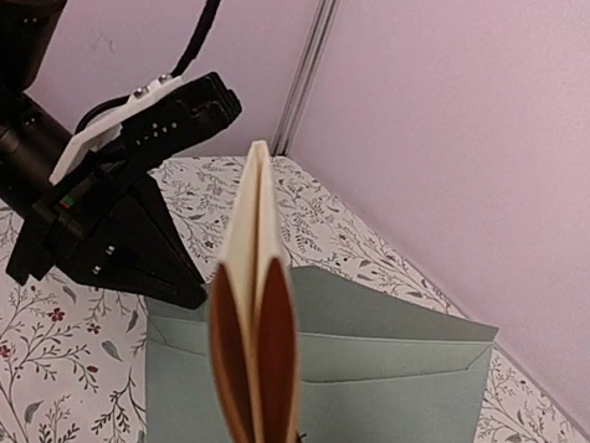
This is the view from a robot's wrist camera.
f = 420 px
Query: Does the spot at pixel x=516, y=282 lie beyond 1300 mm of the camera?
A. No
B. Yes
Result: A.
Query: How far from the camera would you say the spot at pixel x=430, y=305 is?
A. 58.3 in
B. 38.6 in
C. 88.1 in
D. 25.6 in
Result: D.
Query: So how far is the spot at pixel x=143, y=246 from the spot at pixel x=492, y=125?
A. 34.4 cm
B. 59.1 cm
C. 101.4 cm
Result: B.
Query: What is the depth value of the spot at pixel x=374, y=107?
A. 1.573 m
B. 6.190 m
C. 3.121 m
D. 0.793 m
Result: D.
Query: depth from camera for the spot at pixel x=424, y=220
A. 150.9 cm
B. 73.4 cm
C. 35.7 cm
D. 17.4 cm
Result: B.
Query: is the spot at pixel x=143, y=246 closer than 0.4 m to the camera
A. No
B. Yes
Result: B.
